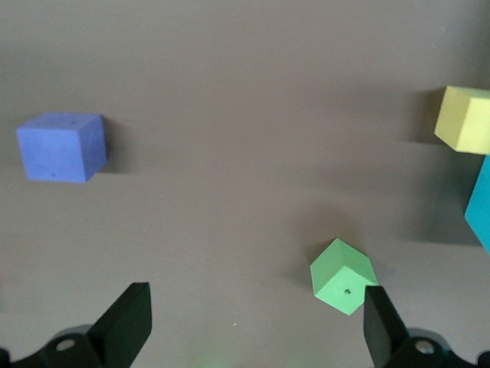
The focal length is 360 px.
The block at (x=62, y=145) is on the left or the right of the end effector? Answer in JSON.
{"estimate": "left"}

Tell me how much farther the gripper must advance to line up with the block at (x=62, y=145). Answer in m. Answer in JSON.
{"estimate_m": 0.221}

